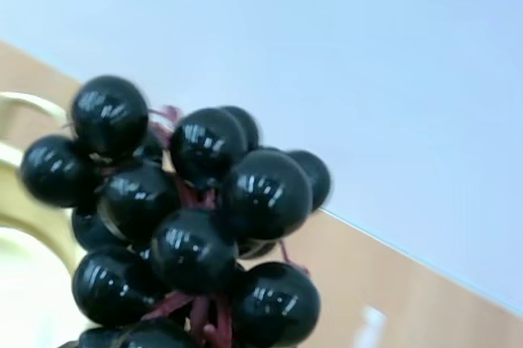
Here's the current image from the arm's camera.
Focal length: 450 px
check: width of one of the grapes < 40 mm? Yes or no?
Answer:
yes
